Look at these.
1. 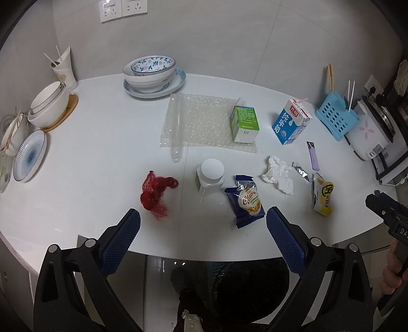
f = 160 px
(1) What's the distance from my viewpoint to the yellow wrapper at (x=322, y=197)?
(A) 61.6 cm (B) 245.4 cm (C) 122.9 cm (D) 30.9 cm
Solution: D
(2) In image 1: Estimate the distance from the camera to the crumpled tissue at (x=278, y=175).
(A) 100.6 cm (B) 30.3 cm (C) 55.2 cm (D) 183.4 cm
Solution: B
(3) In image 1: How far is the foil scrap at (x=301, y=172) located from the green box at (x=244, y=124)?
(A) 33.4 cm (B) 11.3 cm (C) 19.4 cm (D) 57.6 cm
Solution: C
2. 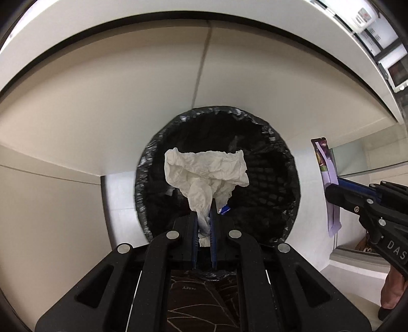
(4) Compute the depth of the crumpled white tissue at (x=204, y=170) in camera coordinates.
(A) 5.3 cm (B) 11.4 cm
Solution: B
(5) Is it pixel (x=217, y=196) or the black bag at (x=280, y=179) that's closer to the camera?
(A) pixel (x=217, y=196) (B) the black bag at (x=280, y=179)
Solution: A
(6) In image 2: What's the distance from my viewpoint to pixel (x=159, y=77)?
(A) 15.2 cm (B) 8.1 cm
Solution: A
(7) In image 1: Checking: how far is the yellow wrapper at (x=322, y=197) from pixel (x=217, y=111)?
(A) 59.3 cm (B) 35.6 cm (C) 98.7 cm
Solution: B
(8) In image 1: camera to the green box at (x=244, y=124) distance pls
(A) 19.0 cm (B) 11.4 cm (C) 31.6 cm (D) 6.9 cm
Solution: C
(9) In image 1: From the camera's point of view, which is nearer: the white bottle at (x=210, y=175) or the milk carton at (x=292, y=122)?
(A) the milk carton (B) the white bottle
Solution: B
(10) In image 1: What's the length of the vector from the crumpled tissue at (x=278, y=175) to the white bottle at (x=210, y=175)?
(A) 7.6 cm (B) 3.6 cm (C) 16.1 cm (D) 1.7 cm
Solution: C
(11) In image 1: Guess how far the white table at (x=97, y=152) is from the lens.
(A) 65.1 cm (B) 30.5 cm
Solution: B
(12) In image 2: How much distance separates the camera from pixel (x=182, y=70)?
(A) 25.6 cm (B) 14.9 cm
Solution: B
